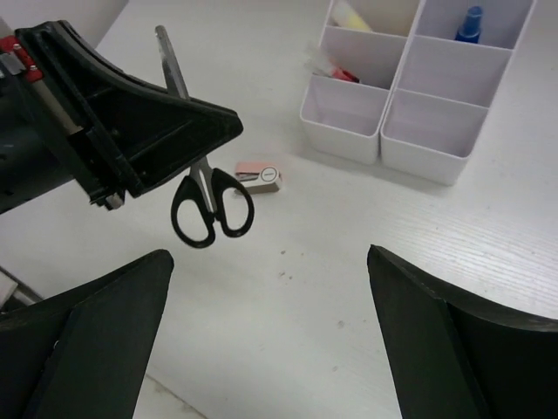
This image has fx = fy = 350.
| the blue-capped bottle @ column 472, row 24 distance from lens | 0.325 m. |
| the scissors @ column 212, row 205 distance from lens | 0.261 m. |
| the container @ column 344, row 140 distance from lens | 0.403 m. |
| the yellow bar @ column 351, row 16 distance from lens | 0.375 m. |
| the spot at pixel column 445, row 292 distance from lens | 0.091 m. |
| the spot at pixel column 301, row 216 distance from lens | 0.439 m. |
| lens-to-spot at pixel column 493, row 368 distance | 0.061 m. |
